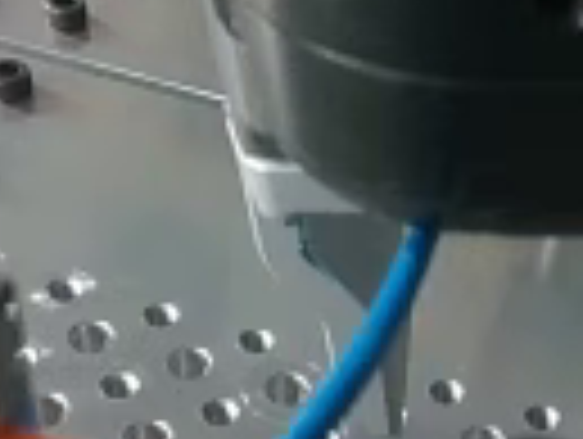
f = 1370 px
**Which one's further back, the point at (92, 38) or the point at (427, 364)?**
the point at (92, 38)

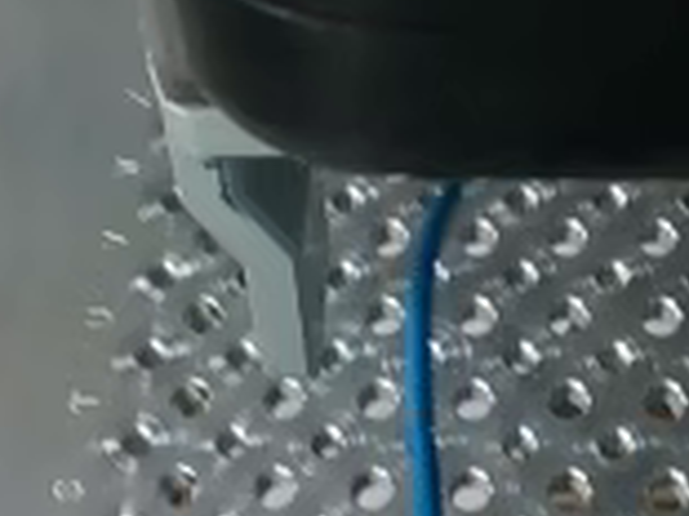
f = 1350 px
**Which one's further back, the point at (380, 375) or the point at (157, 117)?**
the point at (157, 117)

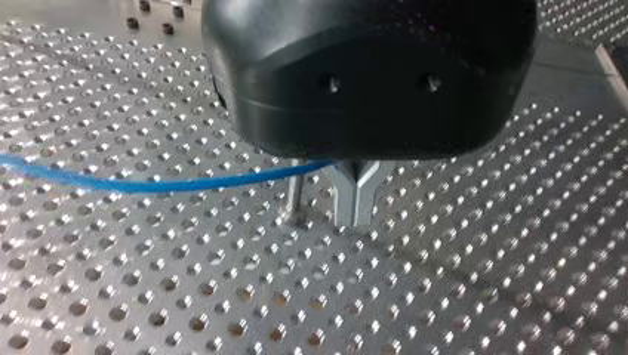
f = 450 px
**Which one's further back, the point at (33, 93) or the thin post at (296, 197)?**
the point at (33, 93)

